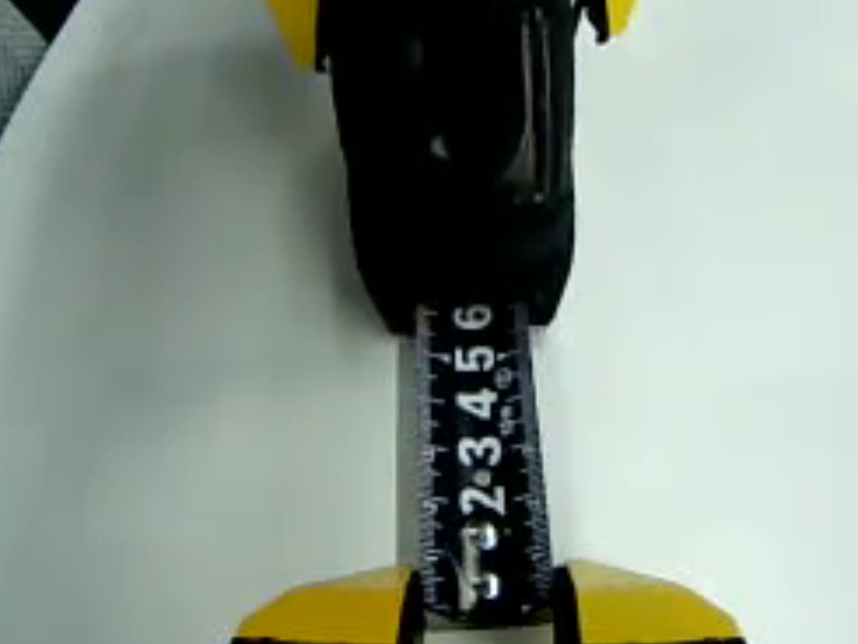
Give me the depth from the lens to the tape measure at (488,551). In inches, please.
roughly 5 inches
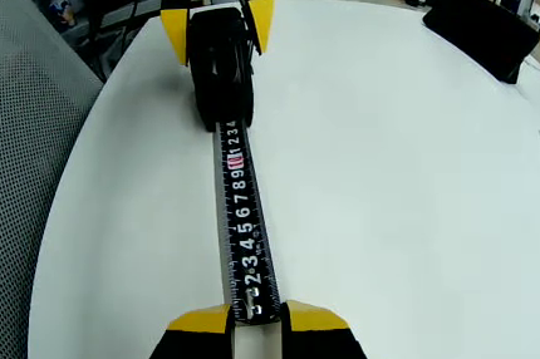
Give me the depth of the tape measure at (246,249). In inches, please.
roughly 5 inches
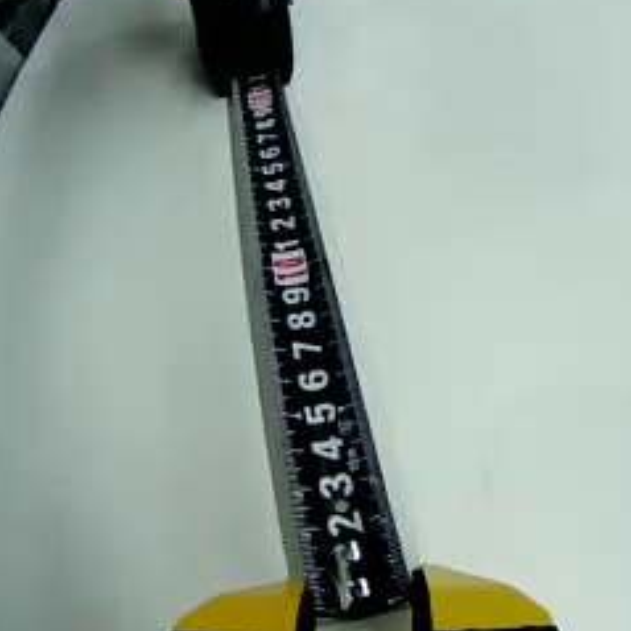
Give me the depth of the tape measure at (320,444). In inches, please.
roughly 6 inches
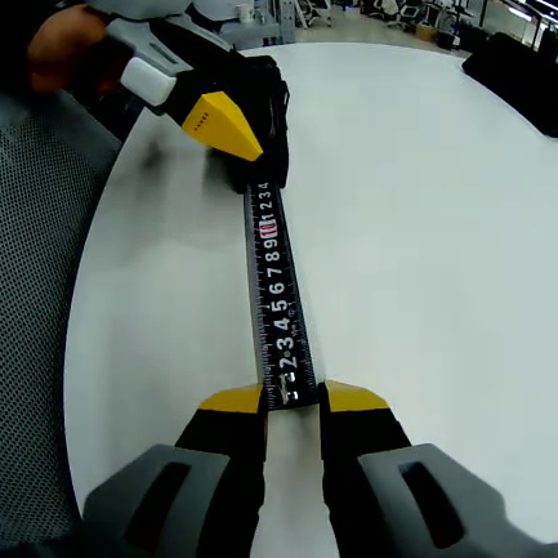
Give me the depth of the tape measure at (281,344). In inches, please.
roughly 5 inches
